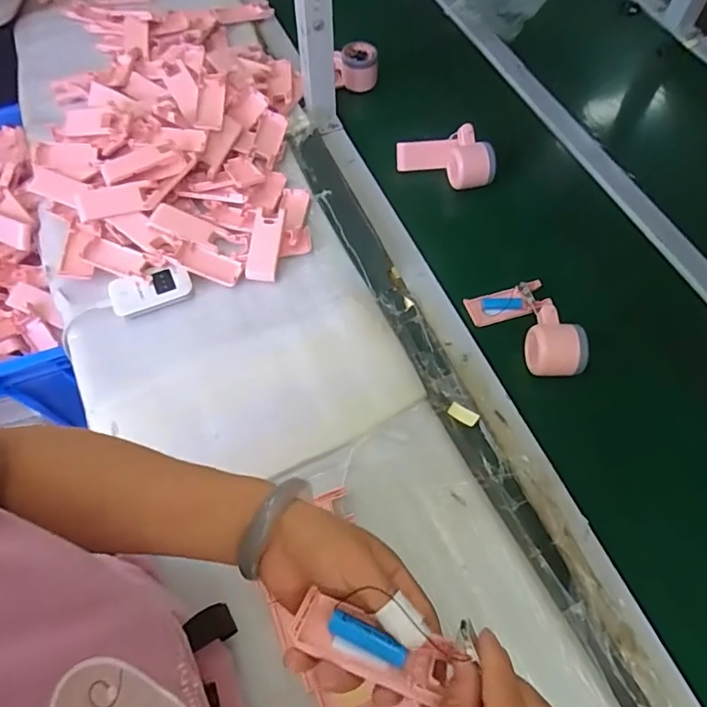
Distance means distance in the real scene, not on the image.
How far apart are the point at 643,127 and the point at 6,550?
1.121 metres

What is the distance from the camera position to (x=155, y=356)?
0.619m

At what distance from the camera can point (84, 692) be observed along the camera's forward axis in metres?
0.223

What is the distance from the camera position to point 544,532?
526 mm

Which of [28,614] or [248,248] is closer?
[28,614]

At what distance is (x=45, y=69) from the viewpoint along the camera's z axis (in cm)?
89.4

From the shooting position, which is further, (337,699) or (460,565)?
(460,565)

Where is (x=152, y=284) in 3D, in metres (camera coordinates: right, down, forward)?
(-0.248, -0.086, 0.654)

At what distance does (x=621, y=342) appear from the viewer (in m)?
0.725

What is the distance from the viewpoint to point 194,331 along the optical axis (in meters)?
0.637

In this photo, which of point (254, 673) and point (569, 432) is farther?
point (569, 432)

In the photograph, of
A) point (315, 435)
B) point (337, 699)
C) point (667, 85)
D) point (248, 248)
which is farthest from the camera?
point (667, 85)

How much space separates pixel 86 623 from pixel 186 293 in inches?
18.45

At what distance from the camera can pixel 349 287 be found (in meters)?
0.659

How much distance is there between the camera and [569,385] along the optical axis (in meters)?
0.756

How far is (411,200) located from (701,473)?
0.557m

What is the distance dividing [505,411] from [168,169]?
536mm

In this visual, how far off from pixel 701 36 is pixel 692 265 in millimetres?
540

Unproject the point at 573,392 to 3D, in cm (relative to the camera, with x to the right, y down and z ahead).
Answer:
(31.3, 5.5, 75.2)

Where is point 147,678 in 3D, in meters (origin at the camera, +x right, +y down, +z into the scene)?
(-0.098, 0.155, 0.252)

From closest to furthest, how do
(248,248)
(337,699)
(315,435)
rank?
(337,699), (315,435), (248,248)

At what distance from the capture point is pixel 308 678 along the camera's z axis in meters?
0.464

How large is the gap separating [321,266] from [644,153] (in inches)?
28.03
